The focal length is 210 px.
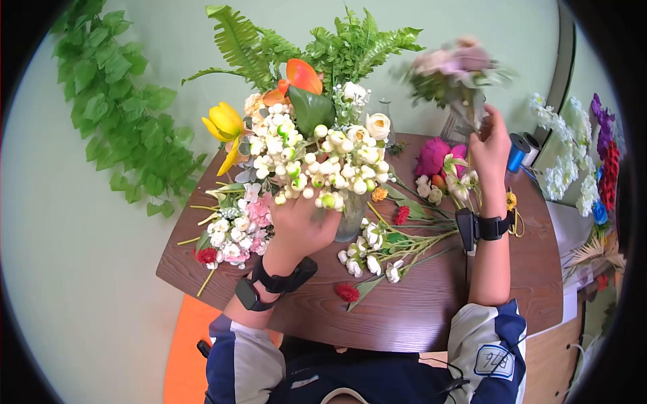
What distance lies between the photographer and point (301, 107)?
15.1 cm

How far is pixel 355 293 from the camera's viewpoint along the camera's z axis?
13.19 inches

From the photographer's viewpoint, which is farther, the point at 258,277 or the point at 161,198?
the point at 161,198

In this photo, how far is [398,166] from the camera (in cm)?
52.4

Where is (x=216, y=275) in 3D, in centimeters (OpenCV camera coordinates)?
(-23.5, 16.4, 43.4)

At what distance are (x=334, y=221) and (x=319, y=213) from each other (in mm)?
20

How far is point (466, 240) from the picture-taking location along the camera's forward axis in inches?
10.69

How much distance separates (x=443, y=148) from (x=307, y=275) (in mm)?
433

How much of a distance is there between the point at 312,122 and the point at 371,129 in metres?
0.053

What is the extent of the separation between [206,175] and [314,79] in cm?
61.7

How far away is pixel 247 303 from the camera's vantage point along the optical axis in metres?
0.276

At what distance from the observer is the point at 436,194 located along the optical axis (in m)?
0.409

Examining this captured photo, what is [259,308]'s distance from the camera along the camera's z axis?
0.280 meters

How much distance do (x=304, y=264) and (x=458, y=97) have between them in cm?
35.4

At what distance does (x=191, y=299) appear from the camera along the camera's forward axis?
767mm

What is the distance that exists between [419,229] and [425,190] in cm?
9.3

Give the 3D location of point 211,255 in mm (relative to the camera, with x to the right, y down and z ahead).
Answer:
(-210, 99, 375)

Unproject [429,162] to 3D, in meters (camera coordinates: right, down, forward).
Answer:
(0.269, -0.103, 0.432)

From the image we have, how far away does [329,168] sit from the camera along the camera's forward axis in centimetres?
14.8
